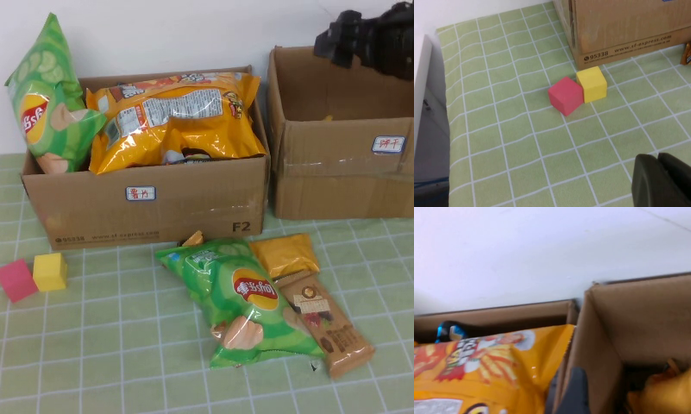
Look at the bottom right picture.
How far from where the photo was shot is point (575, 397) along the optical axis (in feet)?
0.290
